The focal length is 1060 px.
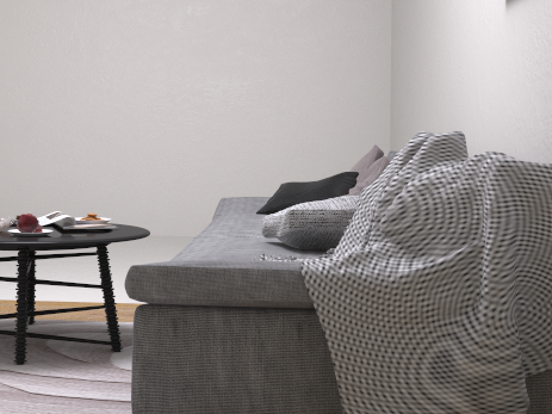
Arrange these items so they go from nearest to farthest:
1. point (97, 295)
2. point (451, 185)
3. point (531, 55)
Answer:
point (451, 185), point (531, 55), point (97, 295)

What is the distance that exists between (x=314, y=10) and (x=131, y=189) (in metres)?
2.13

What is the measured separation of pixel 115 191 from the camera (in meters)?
8.82

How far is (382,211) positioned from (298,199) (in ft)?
6.79

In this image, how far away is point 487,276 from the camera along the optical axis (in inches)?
96.8

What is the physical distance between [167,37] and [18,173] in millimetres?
1705

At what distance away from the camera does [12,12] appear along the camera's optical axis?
8.74 metres

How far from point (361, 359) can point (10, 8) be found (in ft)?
22.9

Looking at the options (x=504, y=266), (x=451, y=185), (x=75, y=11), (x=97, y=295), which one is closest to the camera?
(x=504, y=266)

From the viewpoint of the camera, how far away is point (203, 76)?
28.7 feet

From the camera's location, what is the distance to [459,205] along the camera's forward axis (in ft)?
8.48

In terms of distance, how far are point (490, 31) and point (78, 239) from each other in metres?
1.81

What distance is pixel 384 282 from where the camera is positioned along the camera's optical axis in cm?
251

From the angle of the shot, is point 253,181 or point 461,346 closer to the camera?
point 461,346

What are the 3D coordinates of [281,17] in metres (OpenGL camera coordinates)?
(0.05, 1.57, -8.69)

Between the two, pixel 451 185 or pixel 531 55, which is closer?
pixel 451 185

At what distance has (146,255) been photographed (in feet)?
24.0

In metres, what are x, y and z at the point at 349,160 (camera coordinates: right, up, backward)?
(0.61, 0.39, -8.76)

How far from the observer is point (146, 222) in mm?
8830

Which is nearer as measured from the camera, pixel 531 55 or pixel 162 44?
pixel 531 55

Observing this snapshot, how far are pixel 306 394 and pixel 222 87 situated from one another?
20.8ft

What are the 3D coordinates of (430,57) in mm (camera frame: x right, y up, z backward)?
(888, 857, -6071)

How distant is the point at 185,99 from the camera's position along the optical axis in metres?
8.76
